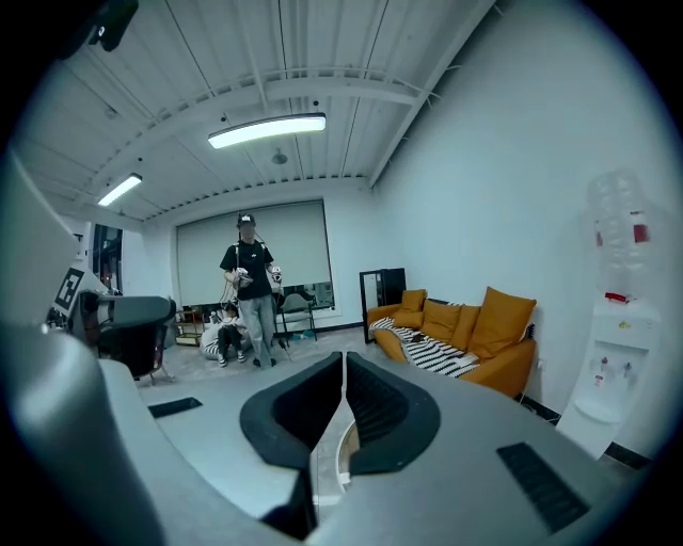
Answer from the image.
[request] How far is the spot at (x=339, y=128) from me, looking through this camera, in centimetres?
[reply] 165.2
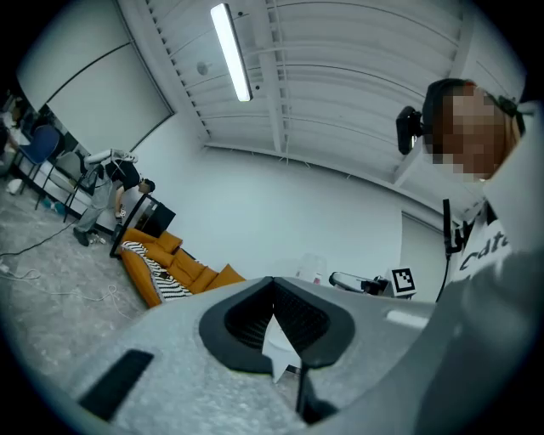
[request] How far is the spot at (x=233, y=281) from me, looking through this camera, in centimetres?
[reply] 128.5
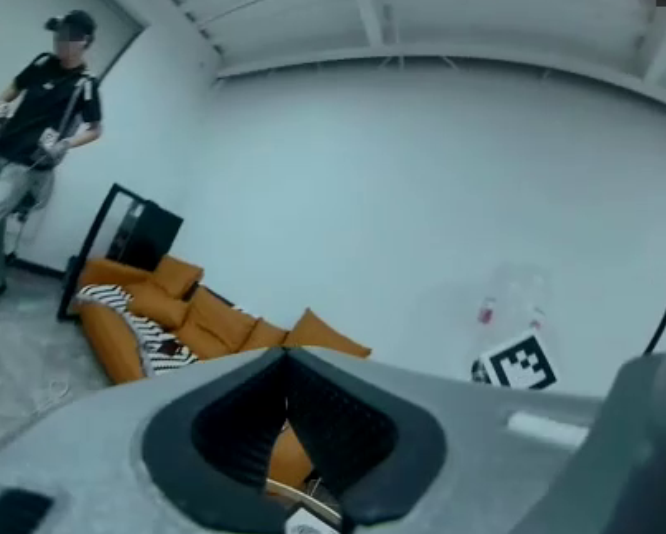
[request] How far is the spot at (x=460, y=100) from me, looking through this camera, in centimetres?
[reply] 137.8
